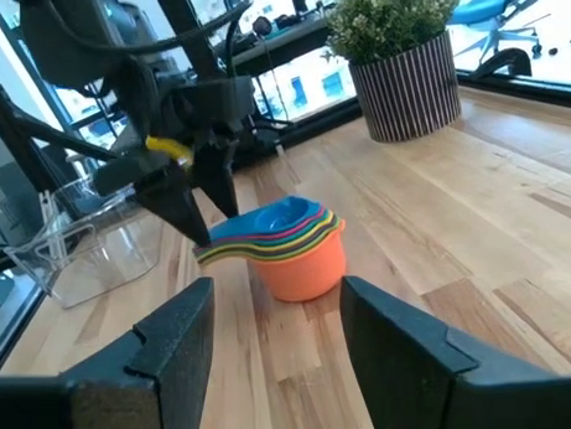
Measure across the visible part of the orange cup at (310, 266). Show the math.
True size ≈ 7.5 cm
Edges: (267, 285), (343, 252)
Size in the image = sqrt((343 - 267)^2 + (285 - 252)^2) = 83 px
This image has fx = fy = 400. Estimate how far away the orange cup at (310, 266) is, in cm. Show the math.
Depth = focal length * true size / size in the image = 400 * 7.5 / 83 = 36.1 cm
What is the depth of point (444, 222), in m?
0.375
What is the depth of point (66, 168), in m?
0.737
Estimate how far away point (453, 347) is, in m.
0.066
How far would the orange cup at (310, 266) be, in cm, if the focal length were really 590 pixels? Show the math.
Depth = focal length * true size / size in the image = 590 * 7.5 / 83 = 53.3 cm
